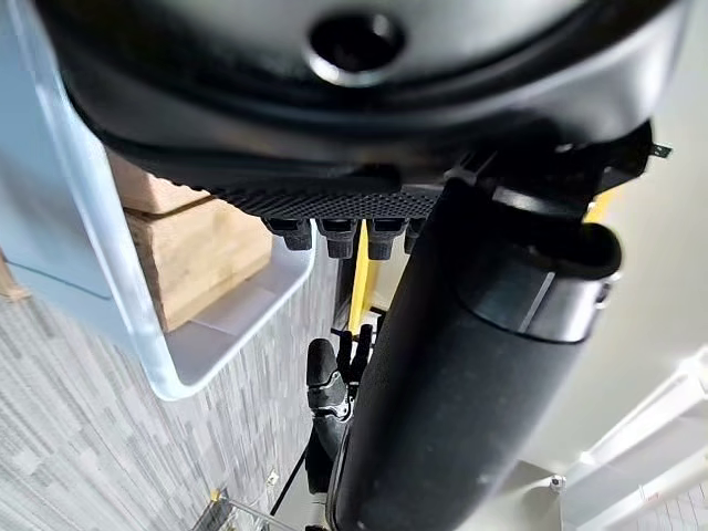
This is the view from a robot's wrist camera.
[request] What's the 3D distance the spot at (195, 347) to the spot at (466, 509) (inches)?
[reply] 20.4 inches
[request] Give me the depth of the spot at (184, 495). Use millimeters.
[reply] 1421 millimeters
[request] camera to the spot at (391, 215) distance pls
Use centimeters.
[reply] 9.1 centimeters
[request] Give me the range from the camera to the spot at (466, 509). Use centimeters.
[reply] 7.4 centimeters
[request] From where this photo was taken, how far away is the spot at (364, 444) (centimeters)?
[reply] 7.7 centimeters
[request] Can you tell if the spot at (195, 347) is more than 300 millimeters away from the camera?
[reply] Yes
